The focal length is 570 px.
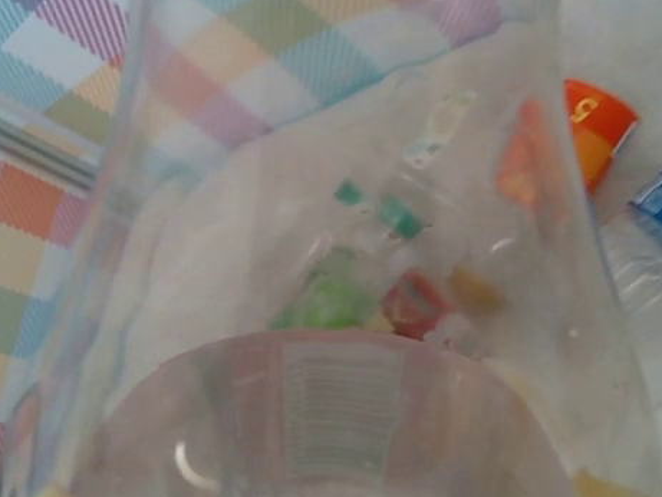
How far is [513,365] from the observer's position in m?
0.246

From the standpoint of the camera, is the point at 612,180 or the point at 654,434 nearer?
the point at 654,434

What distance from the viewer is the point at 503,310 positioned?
0.849 feet

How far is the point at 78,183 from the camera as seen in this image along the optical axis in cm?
86.1

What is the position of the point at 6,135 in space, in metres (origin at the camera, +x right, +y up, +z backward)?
(-0.453, 0.157, -0.776)

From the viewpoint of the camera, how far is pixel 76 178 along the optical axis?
85.6 centimetres

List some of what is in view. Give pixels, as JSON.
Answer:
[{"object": "bottle", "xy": [335, 216]}]

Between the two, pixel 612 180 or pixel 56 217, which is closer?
pixel 612 180

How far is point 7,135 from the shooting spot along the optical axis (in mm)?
778

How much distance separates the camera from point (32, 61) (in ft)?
2.136

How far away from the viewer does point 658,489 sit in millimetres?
287

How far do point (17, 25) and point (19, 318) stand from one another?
0.386m

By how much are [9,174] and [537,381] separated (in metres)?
0.793

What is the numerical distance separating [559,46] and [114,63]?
1.537ft

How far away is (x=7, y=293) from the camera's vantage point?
758 millimetres

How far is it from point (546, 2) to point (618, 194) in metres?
0.194

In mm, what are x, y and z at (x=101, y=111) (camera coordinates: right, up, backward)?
(-298, 178, -729)
